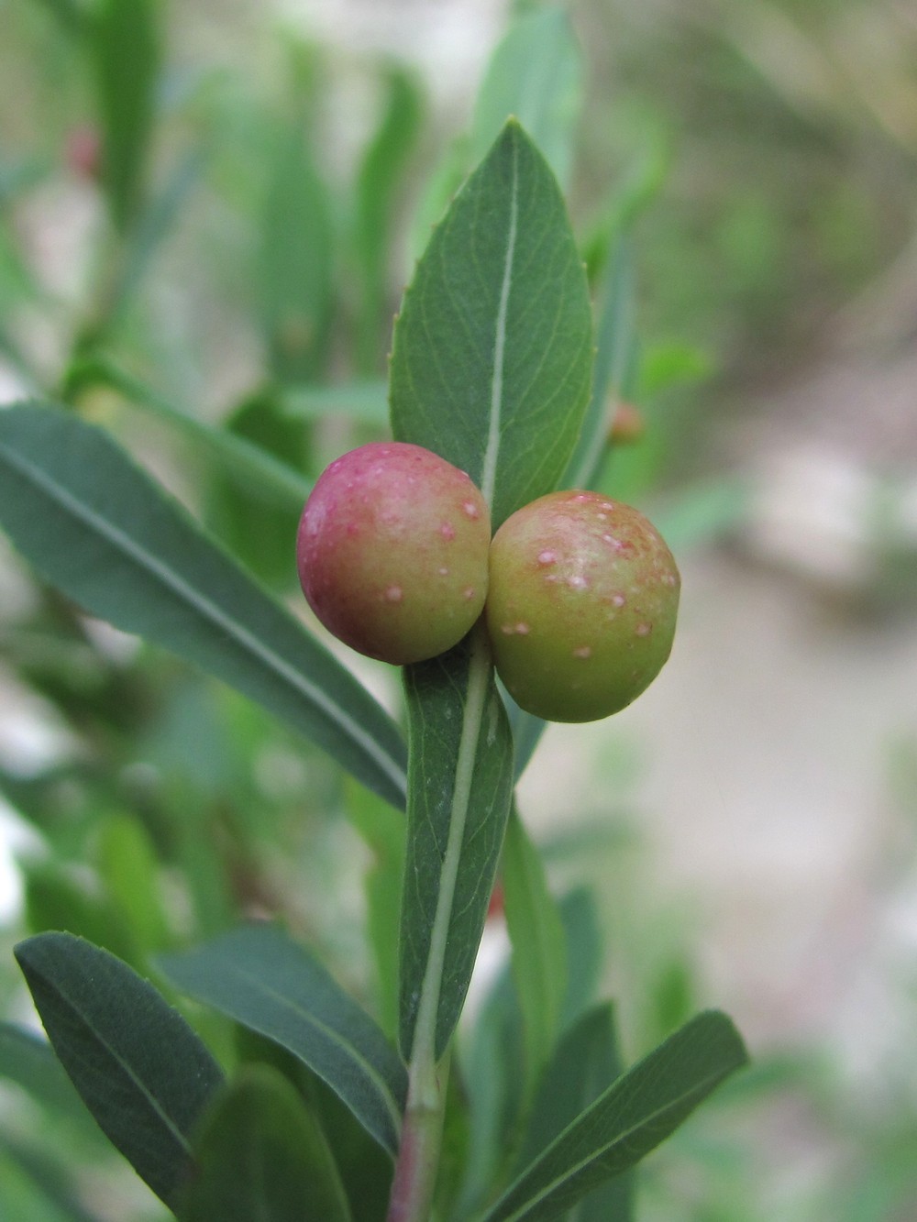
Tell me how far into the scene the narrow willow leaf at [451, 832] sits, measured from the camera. 6.5 centimeters
